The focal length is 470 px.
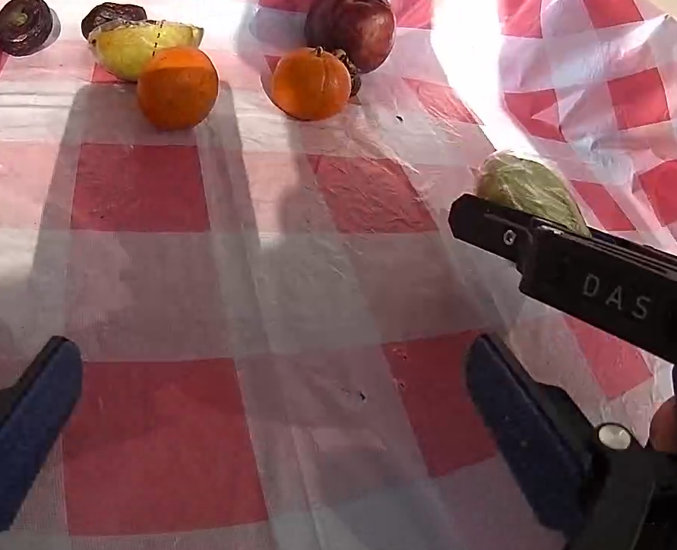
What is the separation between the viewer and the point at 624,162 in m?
0.37

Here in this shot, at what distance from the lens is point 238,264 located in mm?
176

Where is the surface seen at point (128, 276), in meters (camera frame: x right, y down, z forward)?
(-0.074, 0.002, 0.154)

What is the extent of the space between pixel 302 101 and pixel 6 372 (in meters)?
0.19

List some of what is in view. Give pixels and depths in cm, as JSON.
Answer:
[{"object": "dark red apple", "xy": [352, 25], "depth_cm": 28.1}, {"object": "red-and-white plastic cloth", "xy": [156, 455], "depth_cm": 12.2}]

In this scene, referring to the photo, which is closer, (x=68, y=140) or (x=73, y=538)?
(x=73, y=538)

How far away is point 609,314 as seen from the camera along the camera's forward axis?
0.11 m

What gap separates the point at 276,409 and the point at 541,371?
0.402 ft

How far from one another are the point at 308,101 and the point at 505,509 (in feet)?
0.70

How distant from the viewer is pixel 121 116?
0.20 metres

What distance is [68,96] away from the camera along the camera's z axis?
200 mm

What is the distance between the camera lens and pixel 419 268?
21.0cm

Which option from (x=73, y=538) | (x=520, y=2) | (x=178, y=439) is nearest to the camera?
(x=73, y=538)

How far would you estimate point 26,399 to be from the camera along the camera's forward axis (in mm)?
76

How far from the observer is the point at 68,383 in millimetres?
96

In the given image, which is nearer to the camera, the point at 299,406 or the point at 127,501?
the point at 127,501

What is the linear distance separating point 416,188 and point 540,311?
9.3cm

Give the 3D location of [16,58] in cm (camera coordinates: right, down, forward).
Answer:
(-18.7, -12.3, 20.5)
